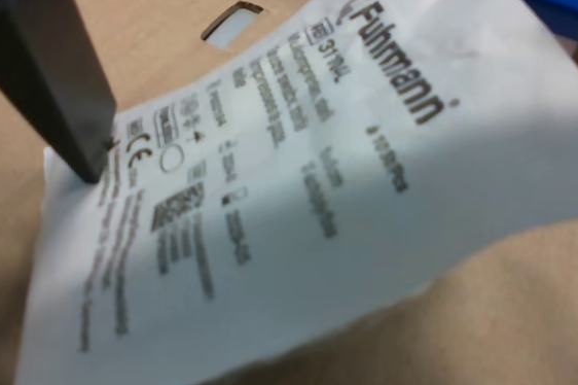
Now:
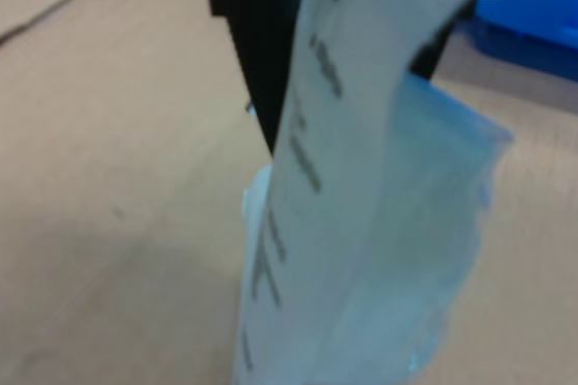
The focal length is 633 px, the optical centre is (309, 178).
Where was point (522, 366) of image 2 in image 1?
[498, 306]
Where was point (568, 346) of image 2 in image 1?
[550, 287]
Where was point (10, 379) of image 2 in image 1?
out of view
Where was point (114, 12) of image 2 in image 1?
out of view
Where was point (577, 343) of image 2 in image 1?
[560, 284]
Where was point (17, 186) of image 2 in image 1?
out of view
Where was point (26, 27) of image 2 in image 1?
out of view
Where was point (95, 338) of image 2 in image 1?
out of view
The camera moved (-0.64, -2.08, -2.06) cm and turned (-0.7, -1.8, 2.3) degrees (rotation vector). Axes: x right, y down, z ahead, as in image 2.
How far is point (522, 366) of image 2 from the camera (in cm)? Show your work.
Match in image 1: (498, 306)
Lens distortion: small
Corrected for the turn = (498, 306) rotated by (0.7, 1.8, -2.3) degrees = (524, 291)
Disparity in y = 291 − 366 = -75 px
Pixels from centre = 291 − 178 = 113 px
Depth = (focal length × move down − pixels from centre × move ahead) ÷ disparity = (633 × (-2.08) − 113 × (-2.06)) ÷ (-75) = (-1316.64 − (-232.78)) ÷ (-75) = -1083.86 ÷ (-75) = 14.5 cm
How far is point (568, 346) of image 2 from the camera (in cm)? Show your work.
Match in image 1: (550, 287)
Lens distortion: small
Corrected for the turn = (550, 287) rotated by (0.7, 1.8, -2.3) degrees = (577, 270)
Disparity in y = 270 − 346 = -76 px
Pixels from centre = 270 − 178 = 92 px
Depth = (focal length × move down − pixels from centre × move ahead) ÷ disparity = (633 × (-2.08) − 92 × (-2.06)) ÷ (-76) = (-1316.64 − (-189.52)) ÷ (-76) = -1127.12 ÷ (-76) = 14.8 cm
